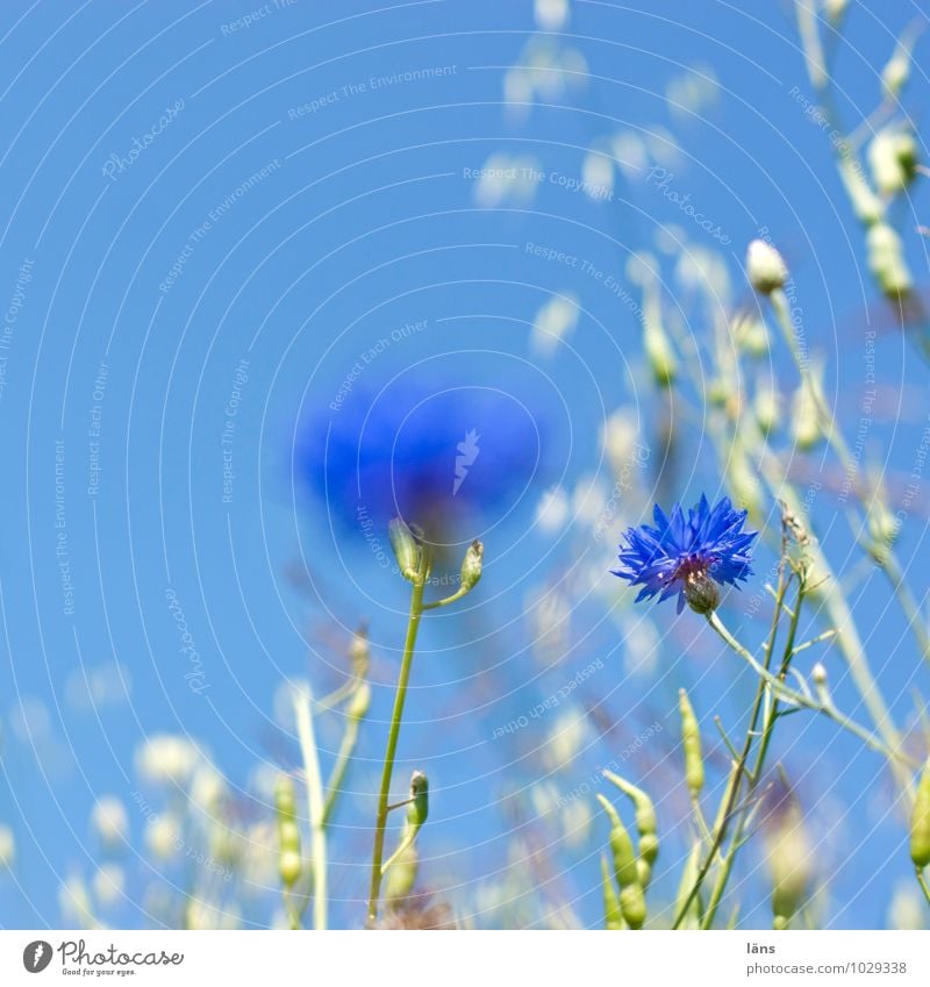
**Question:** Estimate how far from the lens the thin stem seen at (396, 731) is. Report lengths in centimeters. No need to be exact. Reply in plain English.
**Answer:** Its depth is about 50 centimetres.

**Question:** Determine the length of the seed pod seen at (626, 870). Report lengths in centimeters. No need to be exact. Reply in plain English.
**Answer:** Probably 4 centimetres.

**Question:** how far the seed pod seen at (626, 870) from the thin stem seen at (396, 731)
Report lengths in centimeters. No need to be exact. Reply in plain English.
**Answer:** Around 7 centimetres.

